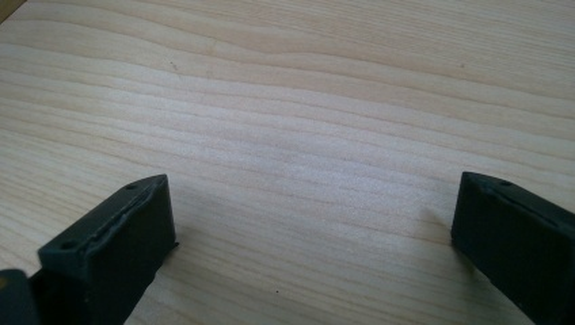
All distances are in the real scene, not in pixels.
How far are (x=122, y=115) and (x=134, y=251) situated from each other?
2.94 inches

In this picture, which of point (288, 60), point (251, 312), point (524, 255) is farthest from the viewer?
point (288, 60)

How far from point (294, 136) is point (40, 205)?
0.093 metres

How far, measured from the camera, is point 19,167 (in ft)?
0.355

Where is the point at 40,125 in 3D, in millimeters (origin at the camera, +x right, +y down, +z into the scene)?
(-99, -15, 117)

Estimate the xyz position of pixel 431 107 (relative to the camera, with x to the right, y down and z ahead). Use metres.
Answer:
(0.060, -0.023, 0.121)

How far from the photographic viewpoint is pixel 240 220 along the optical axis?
99mm

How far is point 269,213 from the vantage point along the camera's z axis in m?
0.101

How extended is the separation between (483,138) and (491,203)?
0.182 ft

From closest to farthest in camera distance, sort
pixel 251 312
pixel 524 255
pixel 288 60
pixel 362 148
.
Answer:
pixel 524 255 → pixel 251 312 → pixel 362 148 → pixel 288 60

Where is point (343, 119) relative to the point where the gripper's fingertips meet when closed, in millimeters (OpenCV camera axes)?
(14, -24, 6)

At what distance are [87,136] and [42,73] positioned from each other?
44 millimetres

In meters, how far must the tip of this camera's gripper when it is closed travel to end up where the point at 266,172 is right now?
0.017

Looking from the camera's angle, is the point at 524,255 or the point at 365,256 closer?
the point at 524,255

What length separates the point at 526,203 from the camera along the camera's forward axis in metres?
0.064

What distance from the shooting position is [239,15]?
148mm

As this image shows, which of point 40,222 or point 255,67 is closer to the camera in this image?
point 40,222

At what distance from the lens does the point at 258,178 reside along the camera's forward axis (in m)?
0.107

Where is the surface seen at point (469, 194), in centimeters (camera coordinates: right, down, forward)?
(4.8, 0.8, 7.7)

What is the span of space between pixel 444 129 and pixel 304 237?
71 mm

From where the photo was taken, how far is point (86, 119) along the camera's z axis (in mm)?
118

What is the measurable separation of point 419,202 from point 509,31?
10.7cm

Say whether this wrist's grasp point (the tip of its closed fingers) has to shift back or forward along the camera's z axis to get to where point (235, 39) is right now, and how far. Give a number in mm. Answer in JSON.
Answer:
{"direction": "forward", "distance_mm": 27}

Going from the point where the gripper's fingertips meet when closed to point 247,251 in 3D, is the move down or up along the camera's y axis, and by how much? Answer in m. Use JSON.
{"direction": "down", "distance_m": 0.022}

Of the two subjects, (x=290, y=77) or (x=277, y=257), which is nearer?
(x=277, y=257)

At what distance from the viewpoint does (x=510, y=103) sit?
122mm

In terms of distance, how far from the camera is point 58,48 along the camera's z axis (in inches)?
5.38
